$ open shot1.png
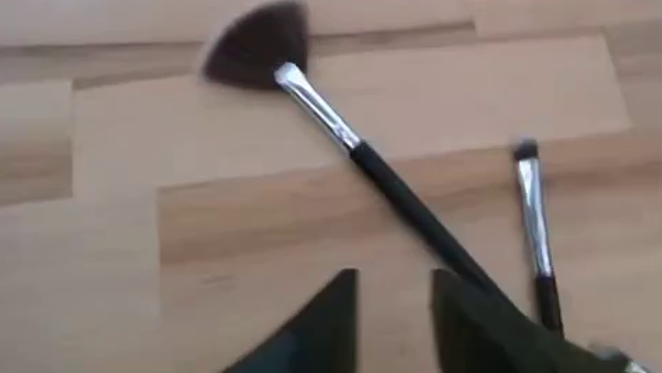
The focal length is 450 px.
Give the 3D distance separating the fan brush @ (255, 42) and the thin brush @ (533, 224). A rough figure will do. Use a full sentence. The real-world distance between the fan brush @ (255, 42) and the thin brush @ (533, 224) is approximately 12 centimeters.
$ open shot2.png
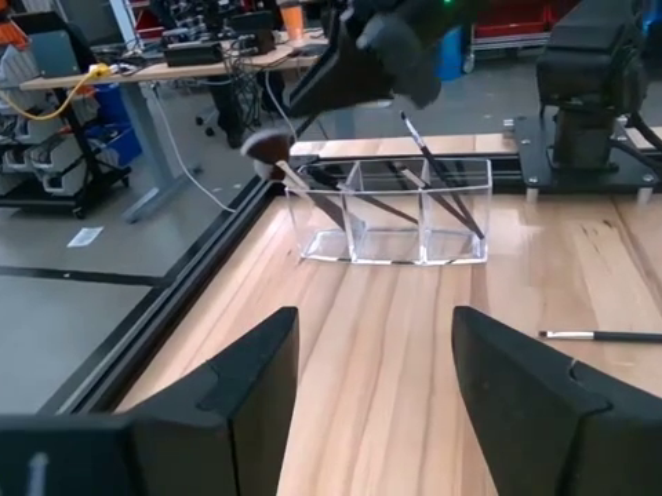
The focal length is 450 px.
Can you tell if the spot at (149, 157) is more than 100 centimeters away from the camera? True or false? true
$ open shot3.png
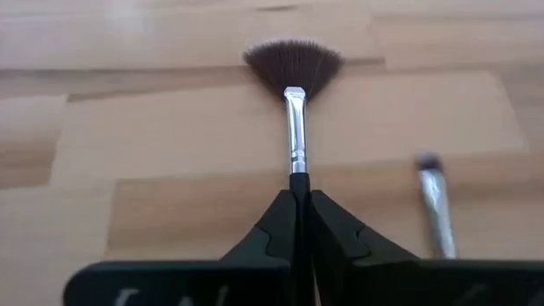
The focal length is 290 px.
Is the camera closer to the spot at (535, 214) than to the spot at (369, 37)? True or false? true
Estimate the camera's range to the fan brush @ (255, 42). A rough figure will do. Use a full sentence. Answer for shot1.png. The camera sees the fan brush @ (255, 42) at a depth of 17 centimeters.
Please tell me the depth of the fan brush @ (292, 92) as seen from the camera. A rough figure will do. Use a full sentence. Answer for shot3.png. As far as I can tell, the fan brush @ (292, 92) is 13 centimeters from the camera.
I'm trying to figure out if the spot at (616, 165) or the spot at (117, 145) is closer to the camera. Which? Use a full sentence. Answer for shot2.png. Looking at the spot at (616, 165) and the spot at (117, 145), what sits nearer the lens is the spot at (616, 165).
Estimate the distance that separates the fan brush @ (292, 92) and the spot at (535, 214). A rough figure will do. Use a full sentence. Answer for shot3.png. The actual distance between the fan brush @ (292, 92) and the spot at (535, 214) is close to 11 centimeters.
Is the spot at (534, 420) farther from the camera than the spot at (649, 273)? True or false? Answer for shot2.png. false
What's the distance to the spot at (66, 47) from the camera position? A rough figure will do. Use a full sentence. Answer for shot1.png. The spot at (66, 47) appears at a camera distance of 17 centimeters.
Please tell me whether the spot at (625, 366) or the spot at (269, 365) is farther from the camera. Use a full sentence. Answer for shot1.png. Ranking the spot at (625, 366) and the spot at (269, 365) by depth, the farther comes out as the spot at (625, 366).
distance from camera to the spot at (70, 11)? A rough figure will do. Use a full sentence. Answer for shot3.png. The distance from the camera to the spot at (70, 11) comes out to 15 centimeters.
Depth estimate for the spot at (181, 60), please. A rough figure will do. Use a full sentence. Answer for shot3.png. Seen from the camera, the spot at (181, 60) lies at a depth of 14 centimeters.
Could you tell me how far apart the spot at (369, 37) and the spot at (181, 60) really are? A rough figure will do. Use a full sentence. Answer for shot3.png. Between the spot at (369, 37) and the spot at (181, 60), the distance is 9 centimeters.
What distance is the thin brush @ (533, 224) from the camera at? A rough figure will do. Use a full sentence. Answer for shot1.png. The distance from the camera to the thin brush @ (533, 224) comes out to 15 centimeters.
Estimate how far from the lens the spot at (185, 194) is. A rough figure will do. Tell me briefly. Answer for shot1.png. The spot at (185, 194) is at a depth of 16 centimeters.
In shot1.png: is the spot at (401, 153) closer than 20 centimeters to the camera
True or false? true
